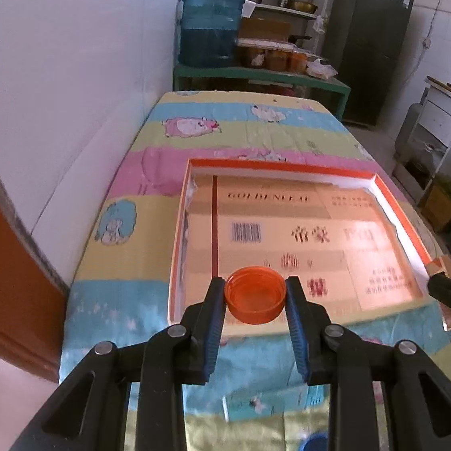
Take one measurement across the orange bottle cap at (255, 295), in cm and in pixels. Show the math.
True size ≈ 3.0 cm
Opposite edges: (255, 265), (255, 325)
Size in pixels = 325 - 265 = 60 px
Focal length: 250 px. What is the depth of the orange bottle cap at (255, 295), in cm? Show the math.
Depth = focal length * true size / size in pixels = 250 * 3.0 / 60 = 12.5 cm
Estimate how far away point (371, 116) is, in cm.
206.1
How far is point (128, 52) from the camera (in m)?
0.328
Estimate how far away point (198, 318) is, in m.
0.086
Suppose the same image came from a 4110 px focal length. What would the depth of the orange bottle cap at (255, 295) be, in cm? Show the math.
Depth = focal length * true size / size in pixels = 4110 * 3.0 / 60 = 205.5 cm
